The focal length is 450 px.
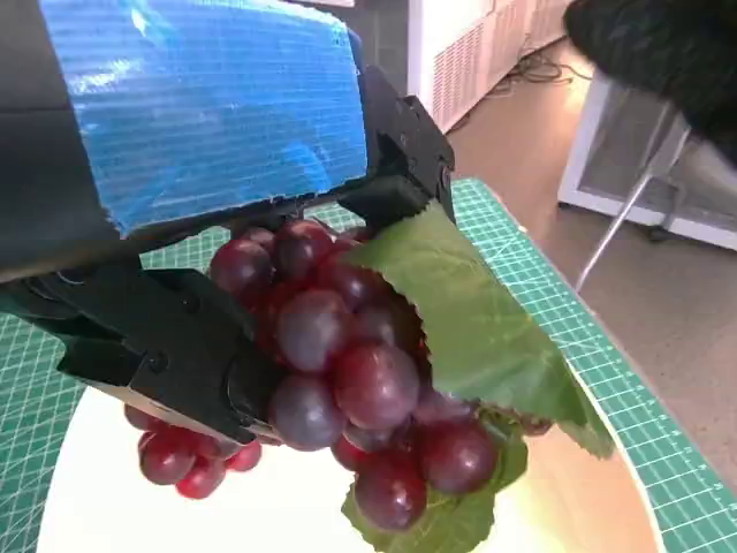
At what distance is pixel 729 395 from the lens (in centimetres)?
112.4

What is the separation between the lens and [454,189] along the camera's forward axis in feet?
1.424

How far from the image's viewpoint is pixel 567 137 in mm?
2128

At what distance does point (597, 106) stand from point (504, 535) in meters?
1.543

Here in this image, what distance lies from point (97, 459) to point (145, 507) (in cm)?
3.4

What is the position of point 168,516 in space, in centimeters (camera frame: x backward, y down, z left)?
(-21.6, 11.5, 9.6)

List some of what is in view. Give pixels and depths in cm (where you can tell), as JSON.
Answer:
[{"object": "grapes", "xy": [347, 381]}, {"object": "green leaf", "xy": [472, 324]}, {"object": "plate", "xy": [93, 507], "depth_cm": 18.9}]

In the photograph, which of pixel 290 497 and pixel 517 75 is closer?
pixel 290 497

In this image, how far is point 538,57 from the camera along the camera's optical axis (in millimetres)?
3004

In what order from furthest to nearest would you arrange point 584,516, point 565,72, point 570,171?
point 565,72
point 570,171
point 584,516

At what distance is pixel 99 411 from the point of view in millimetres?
206

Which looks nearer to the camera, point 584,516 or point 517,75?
point 584,516

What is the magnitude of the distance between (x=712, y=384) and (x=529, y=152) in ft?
4.021

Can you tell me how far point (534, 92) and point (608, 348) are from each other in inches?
103.30

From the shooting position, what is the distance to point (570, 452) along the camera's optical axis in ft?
0.707

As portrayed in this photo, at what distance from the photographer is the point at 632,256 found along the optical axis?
151.9 cm

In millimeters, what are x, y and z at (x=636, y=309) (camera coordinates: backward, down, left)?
(-1348, 90, -811)

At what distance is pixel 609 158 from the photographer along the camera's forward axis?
152.9 centimetres
